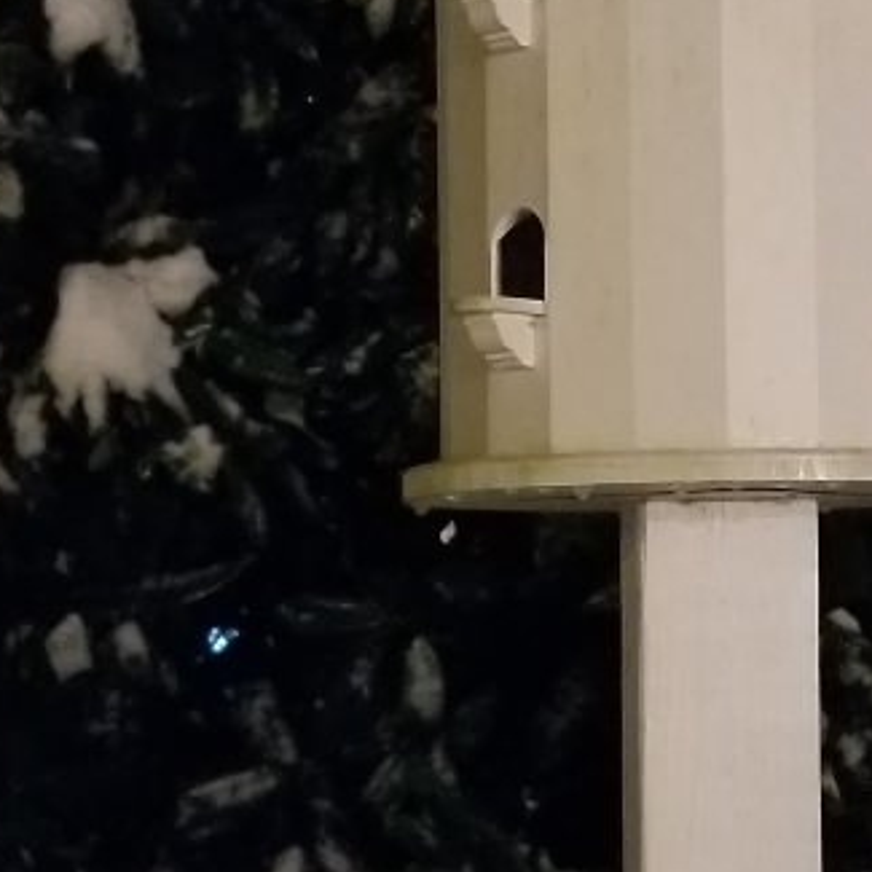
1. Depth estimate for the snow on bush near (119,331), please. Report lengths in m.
1.80 metres
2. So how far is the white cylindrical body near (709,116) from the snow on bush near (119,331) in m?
0.53 metres
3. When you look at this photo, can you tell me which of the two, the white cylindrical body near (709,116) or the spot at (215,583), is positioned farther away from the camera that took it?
the spot at (215,583)
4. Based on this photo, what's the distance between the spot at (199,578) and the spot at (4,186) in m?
0.27 metres
